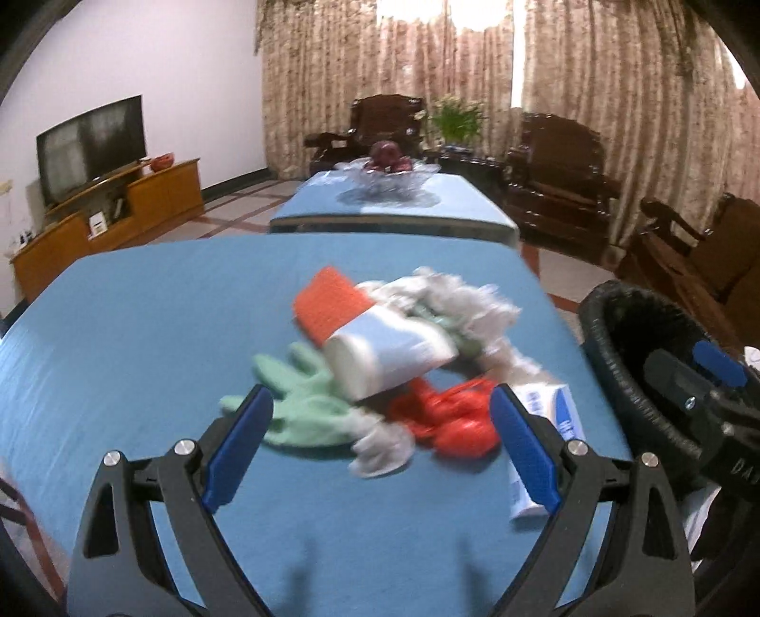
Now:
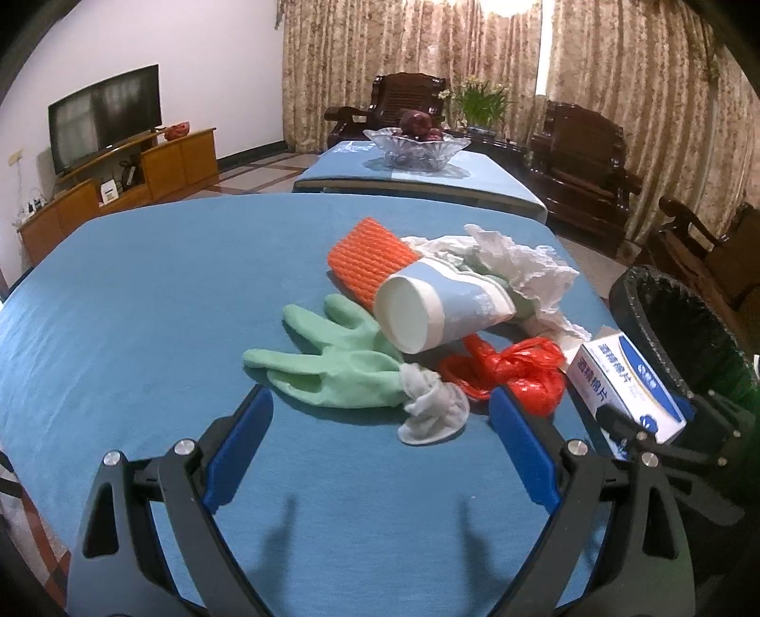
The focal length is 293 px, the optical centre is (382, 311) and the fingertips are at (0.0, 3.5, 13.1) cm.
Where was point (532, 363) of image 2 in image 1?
[469, 404]
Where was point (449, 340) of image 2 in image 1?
[391, 386]
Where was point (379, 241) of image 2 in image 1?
[338, 289]
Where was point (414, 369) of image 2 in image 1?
[359, 413]
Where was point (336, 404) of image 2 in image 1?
[294, 444]
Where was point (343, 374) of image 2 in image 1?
[300, 418]
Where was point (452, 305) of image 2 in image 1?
[389, 357]
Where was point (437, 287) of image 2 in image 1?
[375, 341]
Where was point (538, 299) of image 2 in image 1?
[483, 338]
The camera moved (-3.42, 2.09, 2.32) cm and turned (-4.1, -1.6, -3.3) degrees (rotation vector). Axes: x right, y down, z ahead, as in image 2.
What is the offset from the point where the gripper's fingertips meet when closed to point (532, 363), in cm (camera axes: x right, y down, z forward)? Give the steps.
Same point in image 1: (469, 404)
Lens distortion: too large to triangulate
Depth ≈ 16.5 cm
Right of the camera ≈ 9.5 cm
Down from the camera ≈ 3.3 cm
From the fingertips = (right, down, depth) - fingertips = (9.5, 3.3, 16.5) - (0.0, 3.5, 13.1) = (9.5, -0.2, 3.4) cm
Would closing now pinch that exact spot? no
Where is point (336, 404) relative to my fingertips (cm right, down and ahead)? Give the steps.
Same point in image 1: (294, 444)
Lens distortion: too large to triangulate
Depth ≈ 17.7 cm
Right of the camera ≈ -2.9 cm
Down from the camera ≈ 5.9 cm
From the fingertips = (right, down, depth) - fingertips = (-2.9, 5.9, 17.7) - (0.0, 3.5, 13.1) = (-2.9, 2.4, 4.6) cm
Would closing now pinch that exact spot? no
